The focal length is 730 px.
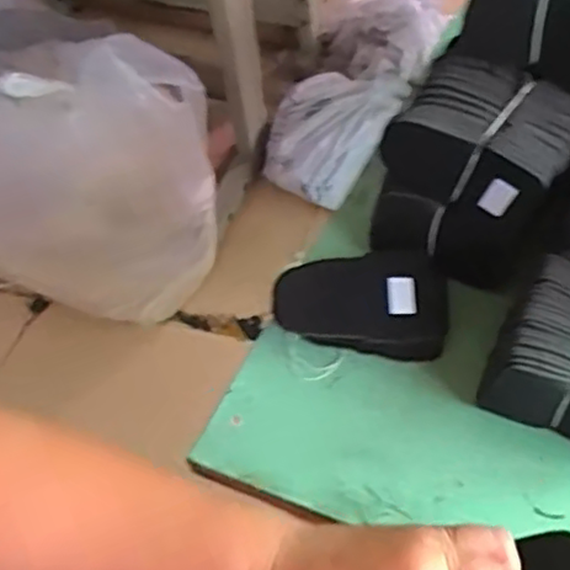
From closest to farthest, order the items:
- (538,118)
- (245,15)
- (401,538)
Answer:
1. (401,538)
2. (538,118)
3. (245,15)

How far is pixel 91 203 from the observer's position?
4.533 feet

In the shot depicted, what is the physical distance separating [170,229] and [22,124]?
0.304m

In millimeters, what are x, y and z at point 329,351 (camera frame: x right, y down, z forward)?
(46, 62, 693)

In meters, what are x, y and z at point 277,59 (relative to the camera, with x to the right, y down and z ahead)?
(-0.005, -0.620, 2.051)

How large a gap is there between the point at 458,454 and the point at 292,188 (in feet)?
3.742

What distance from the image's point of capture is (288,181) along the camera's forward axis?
1684 millimetres

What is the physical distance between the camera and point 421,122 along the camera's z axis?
61.3 cm

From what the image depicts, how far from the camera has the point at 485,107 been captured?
61.4 centimetres

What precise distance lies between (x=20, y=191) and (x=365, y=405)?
0.984 metres

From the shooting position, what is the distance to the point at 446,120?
0.615 meters

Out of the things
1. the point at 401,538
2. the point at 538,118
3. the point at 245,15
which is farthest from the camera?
the point at 245,15

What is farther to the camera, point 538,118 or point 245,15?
point 245,15

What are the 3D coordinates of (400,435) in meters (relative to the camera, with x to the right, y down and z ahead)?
(0.106, 0.133, 0.641)

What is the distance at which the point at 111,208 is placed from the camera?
138.5 cm

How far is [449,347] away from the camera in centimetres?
68.8

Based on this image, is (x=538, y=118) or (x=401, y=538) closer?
(x=401, y=538)

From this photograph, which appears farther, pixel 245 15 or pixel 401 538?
pixel 245 15

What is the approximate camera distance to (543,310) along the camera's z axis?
0.579 meters

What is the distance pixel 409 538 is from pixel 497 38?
0.465m

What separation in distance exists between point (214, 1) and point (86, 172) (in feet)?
1.737

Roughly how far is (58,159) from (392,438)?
0.947 meters

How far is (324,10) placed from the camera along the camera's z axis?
1996mm
